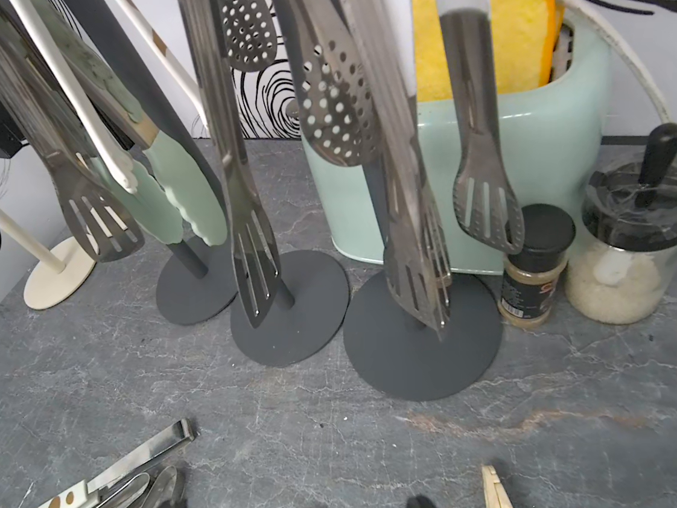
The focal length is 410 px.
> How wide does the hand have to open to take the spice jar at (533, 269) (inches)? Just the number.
1.5
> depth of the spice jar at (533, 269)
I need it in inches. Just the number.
11.1
